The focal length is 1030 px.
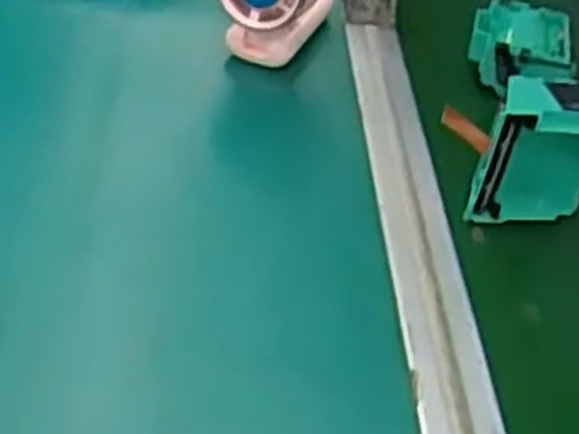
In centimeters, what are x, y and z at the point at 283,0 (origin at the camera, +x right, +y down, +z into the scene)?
(-0.4, -13.1, 61.9)

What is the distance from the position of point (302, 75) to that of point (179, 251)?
5.95 inches

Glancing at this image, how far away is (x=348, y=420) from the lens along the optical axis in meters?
0.518

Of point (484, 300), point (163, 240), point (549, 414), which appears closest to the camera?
point (549, 414)

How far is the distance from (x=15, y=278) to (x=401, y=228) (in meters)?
0.227

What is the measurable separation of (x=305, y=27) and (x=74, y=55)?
0.516ft

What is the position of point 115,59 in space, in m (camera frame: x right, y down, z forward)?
(-0.117, -0.106, 0.687)

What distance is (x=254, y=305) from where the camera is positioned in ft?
1.824

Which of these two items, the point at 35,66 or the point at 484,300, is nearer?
the point at 484,300

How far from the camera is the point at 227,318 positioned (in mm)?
557

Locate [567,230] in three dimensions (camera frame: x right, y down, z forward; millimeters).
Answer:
(158, 7, 590)

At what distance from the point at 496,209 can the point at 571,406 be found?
0.138m

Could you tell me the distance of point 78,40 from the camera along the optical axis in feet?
2.279

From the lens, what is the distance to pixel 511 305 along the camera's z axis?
1.735 ft

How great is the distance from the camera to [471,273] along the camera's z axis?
544mm

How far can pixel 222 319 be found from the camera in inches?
21.94

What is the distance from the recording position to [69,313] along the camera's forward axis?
23.21 inches

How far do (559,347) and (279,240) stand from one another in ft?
0.514

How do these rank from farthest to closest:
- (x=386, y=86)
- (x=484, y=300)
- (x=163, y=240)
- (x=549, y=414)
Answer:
(x=386, y=86), (x=163, y=240), (x=484, y=300), (x=549, y=414)

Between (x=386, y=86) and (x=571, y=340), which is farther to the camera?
(x=386, y=86)

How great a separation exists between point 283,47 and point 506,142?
17.7cm

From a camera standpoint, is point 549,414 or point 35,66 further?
point 35,66

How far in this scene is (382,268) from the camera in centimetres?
53.0
